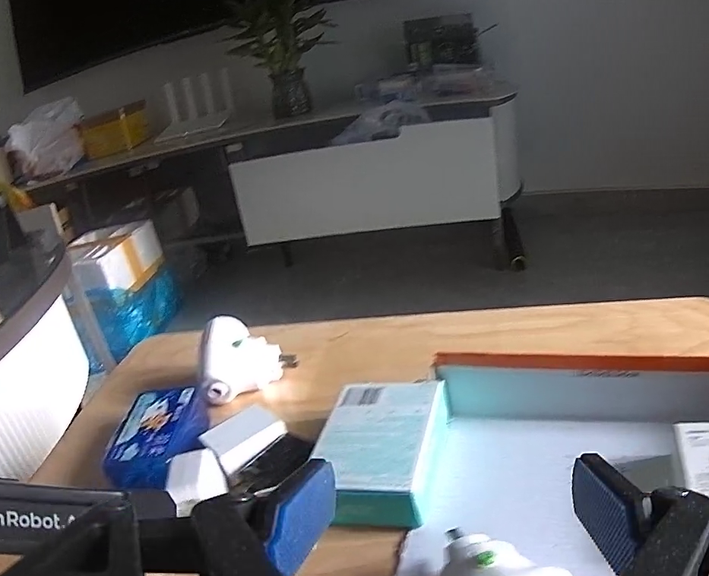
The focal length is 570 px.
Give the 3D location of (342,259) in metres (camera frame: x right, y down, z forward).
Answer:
(-0.033, -0.076, 1.521)

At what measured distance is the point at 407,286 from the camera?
1.323 metres

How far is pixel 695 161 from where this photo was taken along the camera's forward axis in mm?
1376

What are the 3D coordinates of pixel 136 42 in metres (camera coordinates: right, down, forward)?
(-0.643, -0.693, 1.424)

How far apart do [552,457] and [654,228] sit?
4.280ft

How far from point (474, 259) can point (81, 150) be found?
112.2 cm

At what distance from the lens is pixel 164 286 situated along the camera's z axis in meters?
1.369

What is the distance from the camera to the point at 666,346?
37.4 centimetres

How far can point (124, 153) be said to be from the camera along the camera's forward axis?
1429 mm

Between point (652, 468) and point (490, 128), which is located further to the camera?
point (490, 128)

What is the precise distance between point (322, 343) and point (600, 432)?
0.243m

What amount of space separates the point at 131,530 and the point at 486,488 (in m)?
0.247

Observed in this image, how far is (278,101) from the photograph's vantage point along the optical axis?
4.387 ft

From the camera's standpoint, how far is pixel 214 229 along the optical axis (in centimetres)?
145.8

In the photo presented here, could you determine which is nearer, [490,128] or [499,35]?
[490,128]

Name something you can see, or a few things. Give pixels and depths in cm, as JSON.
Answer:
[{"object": "TV bench", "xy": [366, 162], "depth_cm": 114.9}]

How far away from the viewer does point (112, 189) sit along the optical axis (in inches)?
56.50

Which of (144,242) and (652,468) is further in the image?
(144,242)
